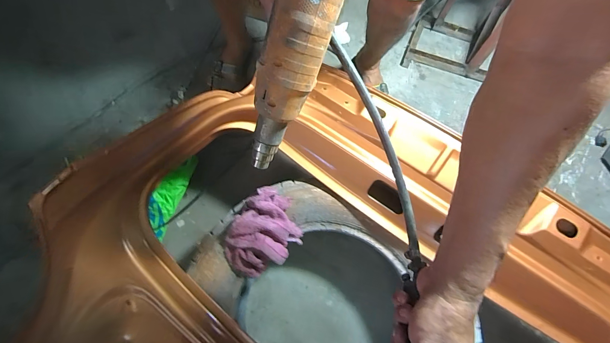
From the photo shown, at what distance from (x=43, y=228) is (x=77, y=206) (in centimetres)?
7.4

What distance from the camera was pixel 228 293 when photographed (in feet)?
1.863

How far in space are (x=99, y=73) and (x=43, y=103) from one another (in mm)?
288

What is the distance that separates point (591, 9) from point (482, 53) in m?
0.801

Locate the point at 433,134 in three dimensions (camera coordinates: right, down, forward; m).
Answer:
(0.263, -0.075, 0.571)

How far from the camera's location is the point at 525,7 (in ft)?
0.726

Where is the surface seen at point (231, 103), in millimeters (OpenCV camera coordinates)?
(-157, -145, 594)

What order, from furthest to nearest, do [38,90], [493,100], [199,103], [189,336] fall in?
1. [38,90]
2. [199,103]
3. [189,336]
4. [493,100]

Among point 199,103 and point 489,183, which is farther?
point 199,103

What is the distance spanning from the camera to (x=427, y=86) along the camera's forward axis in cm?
92.6

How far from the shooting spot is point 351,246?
76.7 centimetres

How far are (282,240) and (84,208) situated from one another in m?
0.365

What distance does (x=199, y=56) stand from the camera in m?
0.863

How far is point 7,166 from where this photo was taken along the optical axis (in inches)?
34.18

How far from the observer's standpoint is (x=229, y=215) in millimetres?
608

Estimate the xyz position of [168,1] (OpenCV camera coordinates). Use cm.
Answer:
(-49.4, -61.5, 100.8)

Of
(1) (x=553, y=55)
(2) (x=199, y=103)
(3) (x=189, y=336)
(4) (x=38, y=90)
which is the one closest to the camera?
(1) (x=553, y=55)

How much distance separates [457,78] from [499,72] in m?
0.793

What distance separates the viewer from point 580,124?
22.2 cm

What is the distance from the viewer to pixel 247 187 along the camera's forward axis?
0.852 metres

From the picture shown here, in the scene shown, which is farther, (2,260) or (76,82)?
(76,82)

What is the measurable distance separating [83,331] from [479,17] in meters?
1.336
